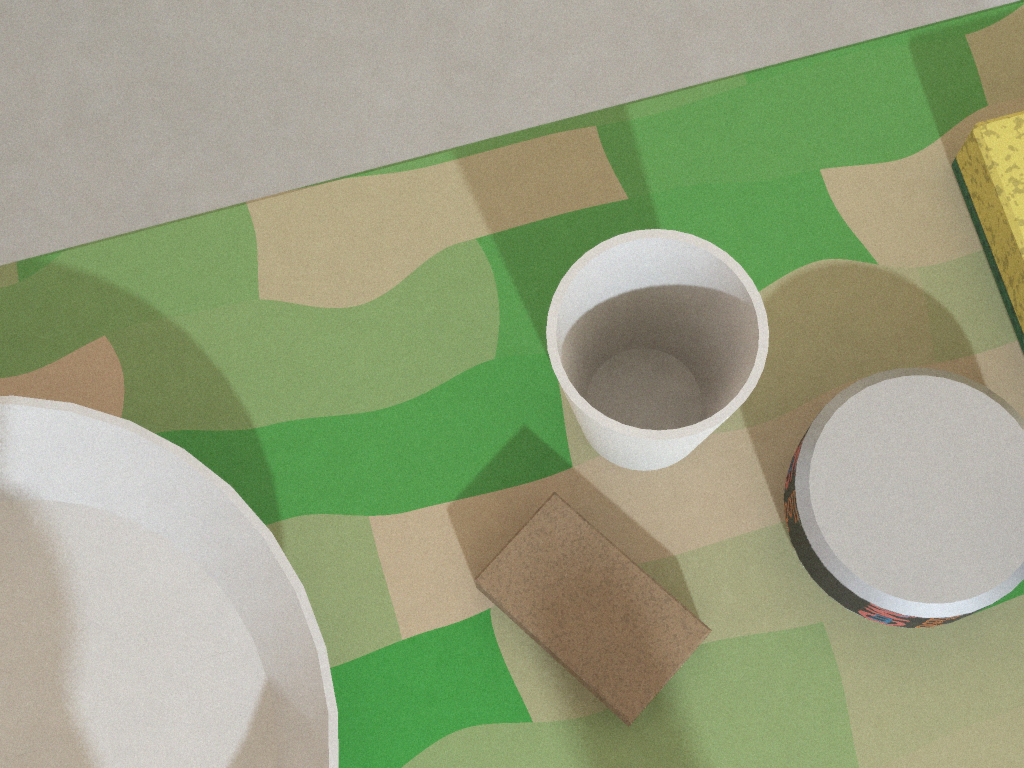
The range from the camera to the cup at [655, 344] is 20.9 inches.
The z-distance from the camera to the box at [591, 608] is 19.5 inches.
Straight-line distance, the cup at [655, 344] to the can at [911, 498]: 4.2 inches.
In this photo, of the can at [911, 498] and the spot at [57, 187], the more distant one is the spot at [57, 187].
